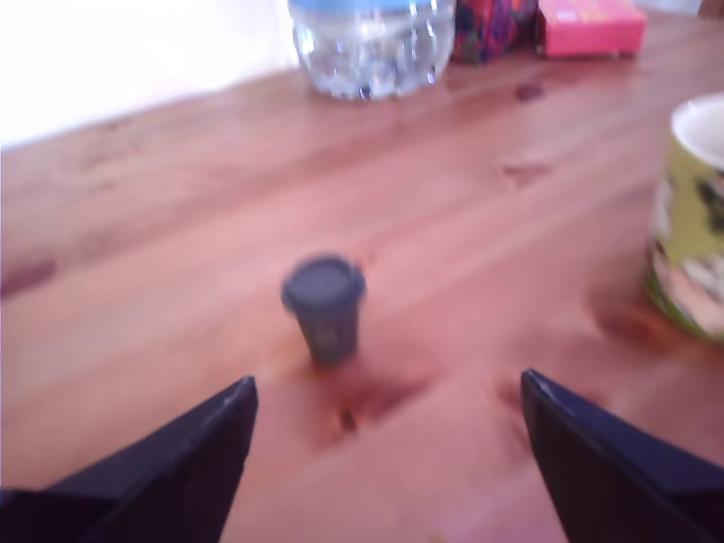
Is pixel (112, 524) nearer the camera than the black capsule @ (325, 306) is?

yes

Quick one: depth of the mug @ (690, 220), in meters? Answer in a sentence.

The mug @ (690, 220) sits 0.205 m from the camera.

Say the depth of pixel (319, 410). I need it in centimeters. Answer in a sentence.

The estimated depth of pixel (319, 410) from the camera is 21.3 cm.

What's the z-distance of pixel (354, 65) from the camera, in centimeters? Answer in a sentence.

Pixel (354, 65) has a depth from the camera of 44.0 cm.

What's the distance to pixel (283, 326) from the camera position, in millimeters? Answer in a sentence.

From where the picture was taken, pixel (283, 326) is about 253 mm away.

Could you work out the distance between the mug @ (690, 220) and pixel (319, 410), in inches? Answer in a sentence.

Between the mug @ (690, 220) and pixel (319, 410), the distance is 6.6 in.

